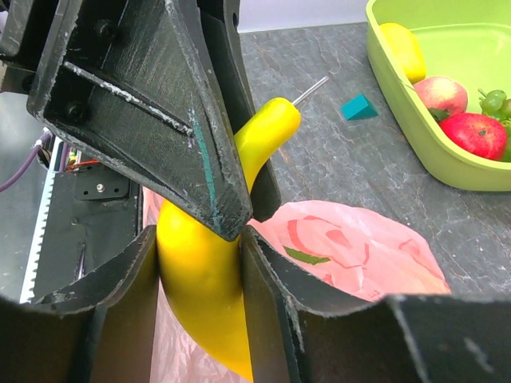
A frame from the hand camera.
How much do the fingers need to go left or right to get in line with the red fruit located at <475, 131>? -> It comes to 29.5 centimeters to the right.
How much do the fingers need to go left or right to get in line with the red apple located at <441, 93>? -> It comes to 28.5 centimeters to the right.
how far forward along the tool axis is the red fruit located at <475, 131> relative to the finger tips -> 20.5 centimeters.
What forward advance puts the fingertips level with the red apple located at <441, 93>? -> Estimated 26.9 centimeters.
